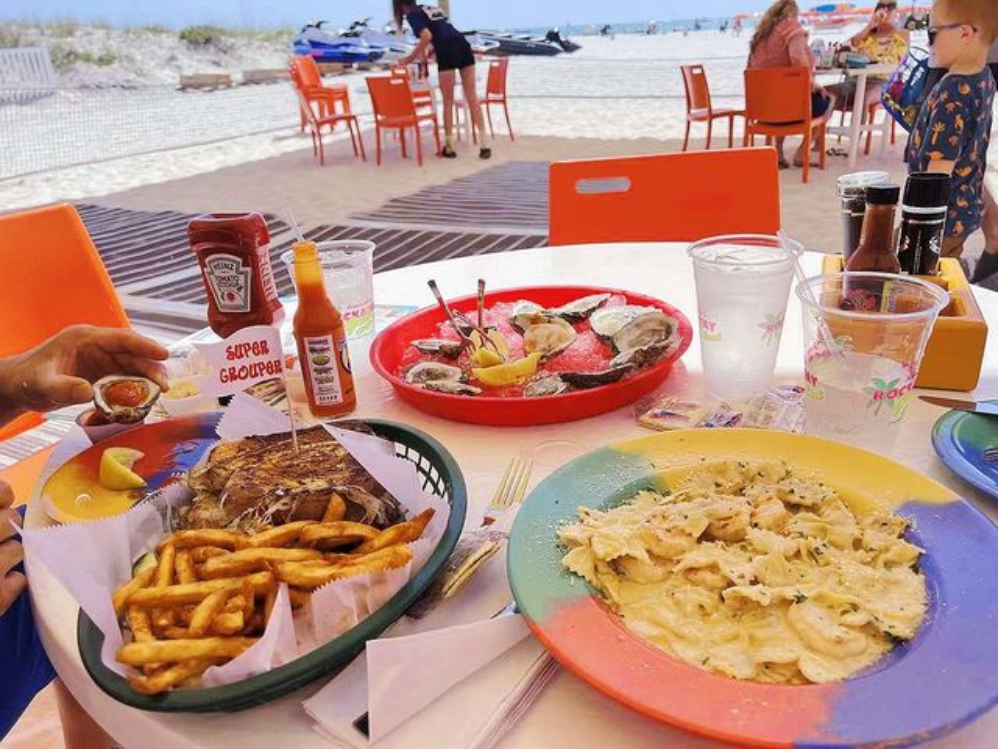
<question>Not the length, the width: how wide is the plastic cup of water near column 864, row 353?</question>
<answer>84 mm</answer>
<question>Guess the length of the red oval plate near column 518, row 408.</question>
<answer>253 mm</answer>
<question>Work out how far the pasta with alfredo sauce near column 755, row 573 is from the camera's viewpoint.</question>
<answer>599 mm</answer>
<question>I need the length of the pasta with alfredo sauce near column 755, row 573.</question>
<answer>216 mm</answer>
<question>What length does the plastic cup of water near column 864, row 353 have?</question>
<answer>123 mm</answer>
